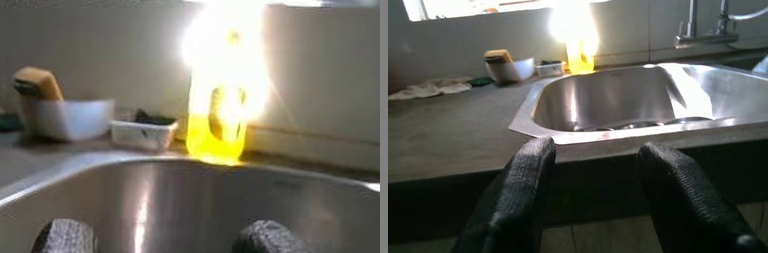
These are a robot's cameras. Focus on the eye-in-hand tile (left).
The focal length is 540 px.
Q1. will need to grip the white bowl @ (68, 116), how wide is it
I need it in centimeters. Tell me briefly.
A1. Width-wise, the white bowl @ (68, 116) comes in at 5.3 cm.

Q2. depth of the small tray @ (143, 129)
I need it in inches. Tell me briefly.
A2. The small tray @ (143, 129) lies at roughly 27.0 in from the camera.

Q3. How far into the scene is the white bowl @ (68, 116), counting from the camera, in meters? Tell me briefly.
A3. The white bowl @ (68, 116) lies at roughly 0.687 m from the camera.

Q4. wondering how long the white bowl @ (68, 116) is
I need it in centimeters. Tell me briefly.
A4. The actual length of the white bowl @ (68, 116) is close to 11.6 cm.

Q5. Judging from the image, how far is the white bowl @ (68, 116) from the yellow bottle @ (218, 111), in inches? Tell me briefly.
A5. Taking depth into account, the white bowl @ (68, 116) and the yellow bottle @ (218, 111) are 7.5 in apart.

